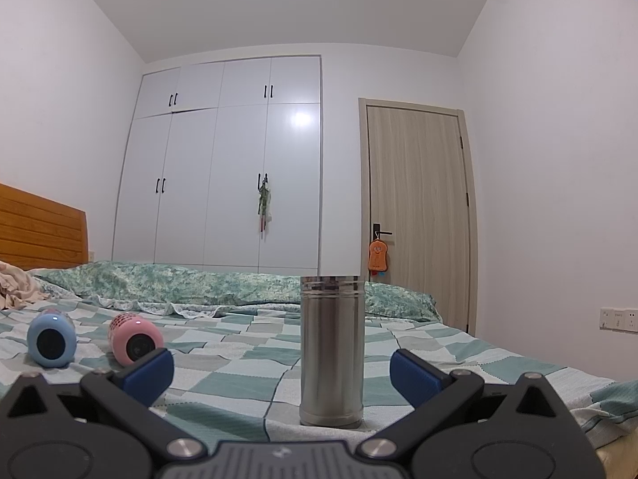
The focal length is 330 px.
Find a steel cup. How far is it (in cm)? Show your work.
Location: (331, 350)
Endpoints: (301, 351), (364, 352)
Span in pixels = sqrt((364 - 301)^2 + (352 - 351)^2) = 63 px
Physical span: about 6.1 cm
Distance from the camera = focal length * physical span / span in pixels = 330 * 6.1 / 63 = 32.0 cm
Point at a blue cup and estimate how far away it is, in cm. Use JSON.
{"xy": [51, 338], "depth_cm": 38.6}
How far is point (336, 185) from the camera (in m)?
2.428
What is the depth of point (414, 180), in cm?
236.2
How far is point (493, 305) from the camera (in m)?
2.059
